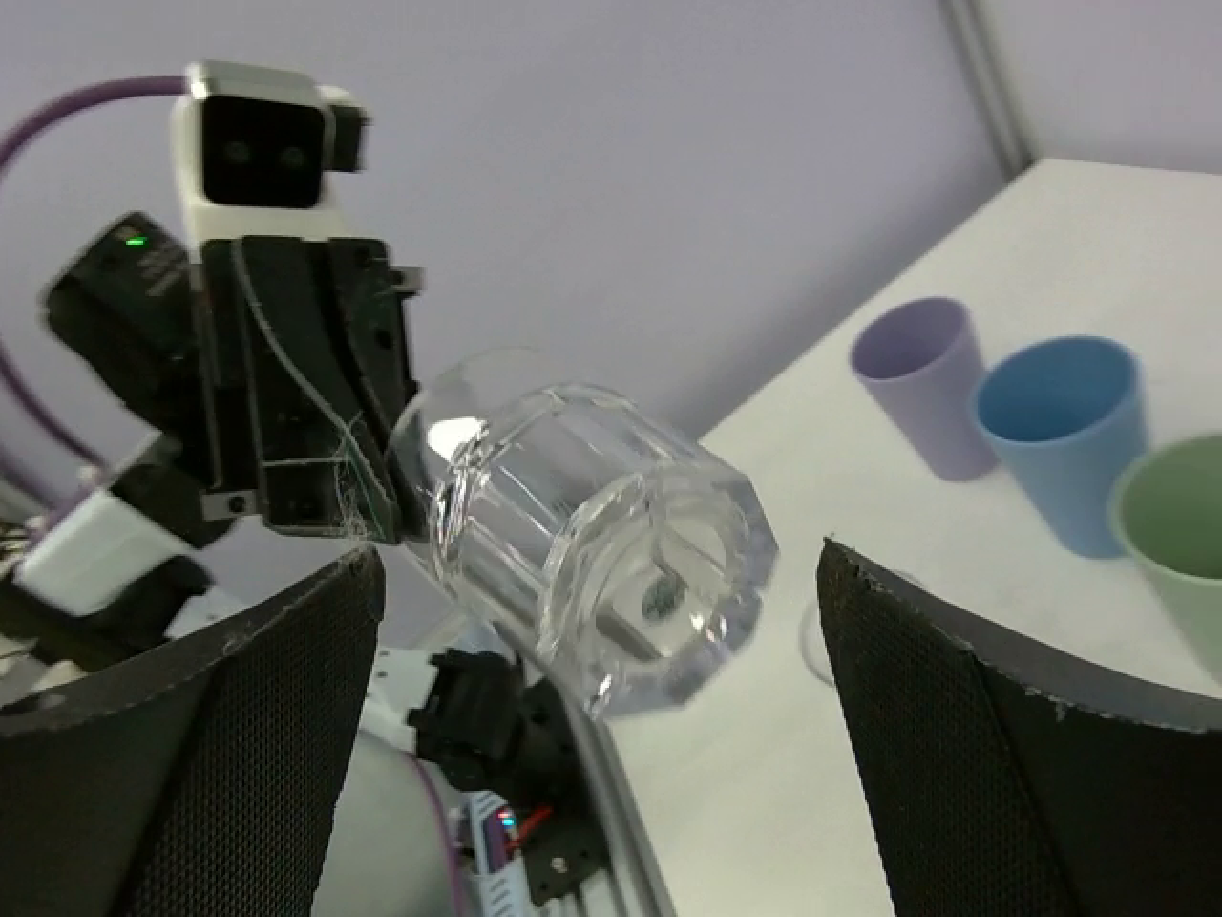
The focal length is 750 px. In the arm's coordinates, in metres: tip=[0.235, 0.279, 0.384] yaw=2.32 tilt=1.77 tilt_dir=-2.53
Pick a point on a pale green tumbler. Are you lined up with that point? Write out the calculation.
Pale green tumbler: at (1165, 514)
Going straight down, the gripper lands at: (635, 604)
Offset right in the image ≈ 0.159 m
Offset up in the image ≈ 0.173 m
Image right, in the arm's axes = (cos(yaw), sin(yaw)) = (cos(2.32), sin(2.32)) = (-0.681, 0.732)
Image up, in the arm's axes = (-sin(yaw), cos(yaw)) = (-0.732, -0.681)
Move = offset right × image right + offset up × image up = 0.159 × (-0.681, 0.732) + 0.173 × (-0.732, -0.681) = (-0.235, -0.001) m
Goal = tip + move = (0.235, 0.279) + (-0.235, -0.001) = (0.000, 0.278) m
Distance to move = √((-0.235)² + (-0.001)²) = 0.235 m
Lined up (within 0.02 m)? 0.235 ≥ 0.02, so no
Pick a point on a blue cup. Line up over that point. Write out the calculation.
Blue cup: at (1058, 405)
Going straight down, the gripper lands at: (635, 604)
Offset right in the image ≈ 0.161 m
Offset up in the image ≈ 0.291 m
Image right, in the arm's axes = (cos(yaw), sin(yaw)) = (cos(2.32), sin(2.32)) = (-0.681, 0.732)
Image up, in the arm's axes = (-sin(yaw), cos(yaw)) = (-0.732, -0.681)
Move = offset right × image right + offset up × image up = 0.161 × (-0.681, 0.732) + 0.291 × (-0.732, -0.681) = (-0.323, -0.080) m
Goal = tip + move = (0.235, 0.279) + (-0.323, -0.080) = (-0.088, 0.199) m
Distance to move = √((-0.323)² + (-0.080)²) = 0.333 m
Lined up already (within 0.02 m)? 0.333 ≥ 0.02, so no
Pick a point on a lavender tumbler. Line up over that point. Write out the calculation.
Lavender tumbler: at (936, 373)
Going straight down, the gripper lands at: (635, 604)
Offset right in the image ≈ 0.109 m
Offset up in the image ≈ 0.330 m
Image right, in the arm's axes = (cos(yaw), sin(yaw)) = (cos(2.32), sin(2.32)) = (-0.681, 0.732)
Image up, in the arm's axes = (-sin(yaw), cos(yaw)) = (-0.732, -0.681)
Move = offset right × image right + offset up × image up = 0.109 × (-0.681, 0.732) + 0.330 × (-0.732, -0.681) = (-0.316, -0.145) m
Goal = tip + move = (0.235, 0.279) + (-0.316, -0.145) = (-0.081, 0.134) m
Distance to move = √((-0.316)² + (-0.145)²) = 0.348 m
Lined up already (within 0.02 m)? 0.348 ≥ 0.02, so no
